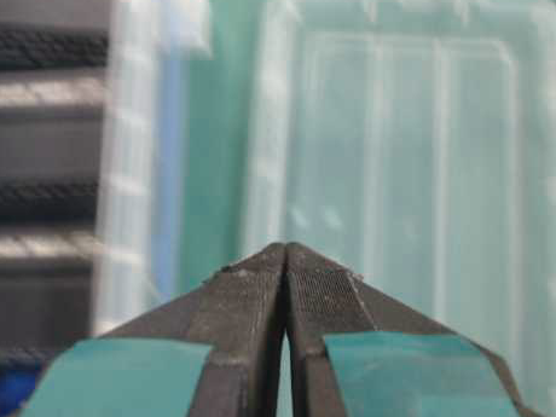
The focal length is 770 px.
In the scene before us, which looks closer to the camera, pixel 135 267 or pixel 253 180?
pixel 135 267

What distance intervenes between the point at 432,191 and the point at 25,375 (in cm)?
26.5

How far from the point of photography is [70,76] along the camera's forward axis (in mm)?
391

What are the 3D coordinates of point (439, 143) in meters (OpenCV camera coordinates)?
(0.104, -0.042, 0.499)

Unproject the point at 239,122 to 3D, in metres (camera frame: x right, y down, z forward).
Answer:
(-0.025, -0.057, 0.509)

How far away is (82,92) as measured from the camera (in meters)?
0.388

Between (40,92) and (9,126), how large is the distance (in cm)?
2.3

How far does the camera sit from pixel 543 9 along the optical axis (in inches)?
20.48

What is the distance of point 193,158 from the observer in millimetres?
502

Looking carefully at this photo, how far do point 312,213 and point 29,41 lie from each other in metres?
0.195

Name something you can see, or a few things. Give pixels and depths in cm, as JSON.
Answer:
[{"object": "lid", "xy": [420, 186], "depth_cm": 49.0}]

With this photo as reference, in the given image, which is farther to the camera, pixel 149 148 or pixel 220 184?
pixel 220 184

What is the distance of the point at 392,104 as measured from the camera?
0.509 metres

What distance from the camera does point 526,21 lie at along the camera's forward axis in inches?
20.58

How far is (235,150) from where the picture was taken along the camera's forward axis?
0.503 metres

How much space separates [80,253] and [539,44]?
338 millimetres

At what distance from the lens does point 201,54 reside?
526 mm
